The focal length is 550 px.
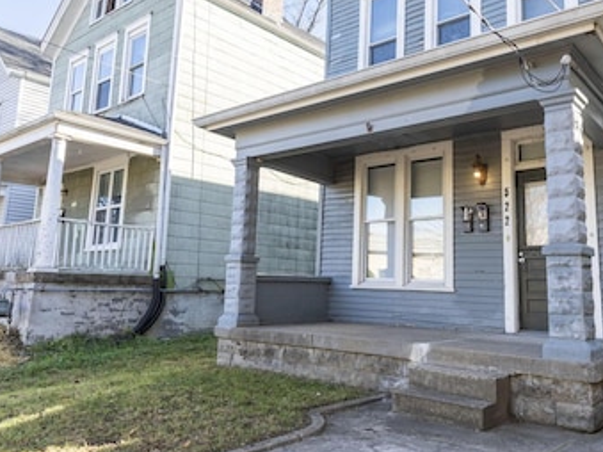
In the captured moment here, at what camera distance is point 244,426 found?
14.2ft

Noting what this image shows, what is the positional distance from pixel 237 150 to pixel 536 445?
5185mm

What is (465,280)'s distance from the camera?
6.85 metres

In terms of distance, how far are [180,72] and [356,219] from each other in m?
4.96

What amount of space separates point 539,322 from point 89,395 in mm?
4812

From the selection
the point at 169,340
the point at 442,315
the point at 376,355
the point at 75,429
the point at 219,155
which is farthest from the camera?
the point at 219,155

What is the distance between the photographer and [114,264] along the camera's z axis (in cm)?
1029

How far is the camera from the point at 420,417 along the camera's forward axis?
4.59 metres

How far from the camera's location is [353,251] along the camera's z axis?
815 centimetres

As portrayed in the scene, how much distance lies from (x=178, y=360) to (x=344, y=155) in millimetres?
3654

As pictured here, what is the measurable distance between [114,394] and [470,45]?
4576 millimetres

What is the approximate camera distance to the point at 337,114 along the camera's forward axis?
20.9ft

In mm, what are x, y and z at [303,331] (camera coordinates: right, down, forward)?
(47, 1220, 6544)

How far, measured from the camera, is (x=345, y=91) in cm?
597

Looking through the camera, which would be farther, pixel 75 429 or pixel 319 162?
pixel 319 162

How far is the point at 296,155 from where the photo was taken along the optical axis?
7.53m

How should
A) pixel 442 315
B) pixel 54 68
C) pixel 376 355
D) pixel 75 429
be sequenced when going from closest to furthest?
pixel 75 429 < pixel 376 355 < pixel 442 315 < pixel 54 68

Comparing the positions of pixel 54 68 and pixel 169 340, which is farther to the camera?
pixel 54 68

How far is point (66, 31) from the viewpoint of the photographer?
14.4m

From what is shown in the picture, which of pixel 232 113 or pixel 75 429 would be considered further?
pixel 232 113

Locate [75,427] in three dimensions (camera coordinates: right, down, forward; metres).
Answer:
(-1.64, 1.47, 4.36)

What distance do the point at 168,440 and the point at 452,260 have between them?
14.0 ft

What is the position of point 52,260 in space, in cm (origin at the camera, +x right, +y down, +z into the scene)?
(-388, 52, 923)
